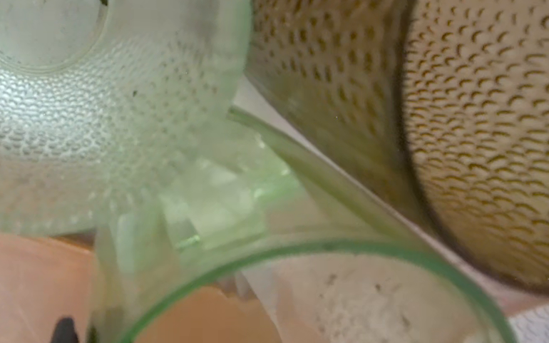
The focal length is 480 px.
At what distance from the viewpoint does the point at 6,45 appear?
132mm

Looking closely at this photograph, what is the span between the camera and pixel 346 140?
98 mm

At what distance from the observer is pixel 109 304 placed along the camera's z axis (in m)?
0.089

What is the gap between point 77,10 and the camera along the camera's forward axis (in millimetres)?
139

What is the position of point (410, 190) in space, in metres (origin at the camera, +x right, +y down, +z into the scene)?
(0.019, 0.002, 0.092)

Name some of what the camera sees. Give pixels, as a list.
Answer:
- bright green glass [212, 207]

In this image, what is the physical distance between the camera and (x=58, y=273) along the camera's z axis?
16.3 cm

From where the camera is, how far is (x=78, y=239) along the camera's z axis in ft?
0.534

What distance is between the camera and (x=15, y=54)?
0.134 meters

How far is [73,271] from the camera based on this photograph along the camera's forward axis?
0.165 metres
